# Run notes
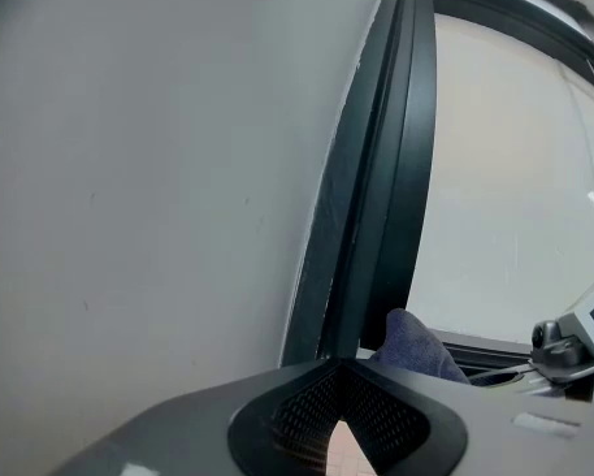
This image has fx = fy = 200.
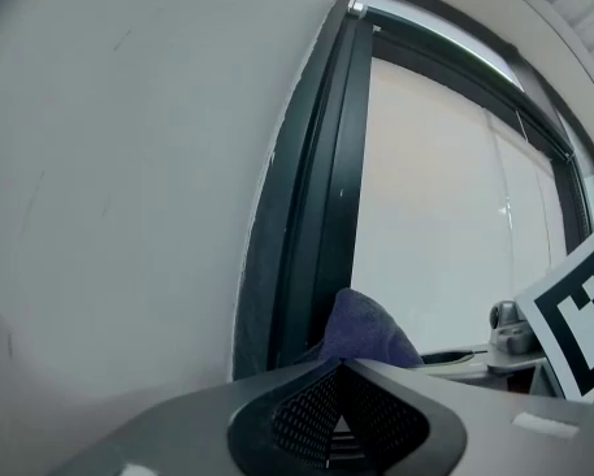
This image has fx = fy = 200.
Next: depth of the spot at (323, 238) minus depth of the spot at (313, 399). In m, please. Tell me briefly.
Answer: 0.112m, approximately.
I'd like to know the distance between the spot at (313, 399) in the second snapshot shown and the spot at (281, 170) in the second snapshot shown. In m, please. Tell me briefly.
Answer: Looks like 0.184m.
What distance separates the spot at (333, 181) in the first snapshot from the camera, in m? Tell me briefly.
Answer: The depth is 0.180m.
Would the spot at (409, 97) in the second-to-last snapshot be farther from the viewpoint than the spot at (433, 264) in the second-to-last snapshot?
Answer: no
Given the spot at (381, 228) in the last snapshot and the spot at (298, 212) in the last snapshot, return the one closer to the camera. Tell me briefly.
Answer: The spot at (298, 212) in the last snapshot is closer to the camera.
